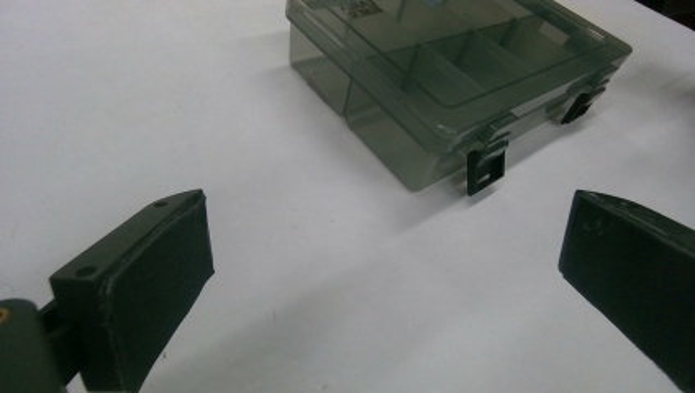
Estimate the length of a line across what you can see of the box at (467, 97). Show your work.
Physical size ≈ 18.0 cm
Edges: (322, 97), (595, 97)
Size in the image = 595 - 322 = 273 px
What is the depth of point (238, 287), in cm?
14.3
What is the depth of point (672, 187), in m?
0.23
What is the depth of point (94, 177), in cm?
16.0
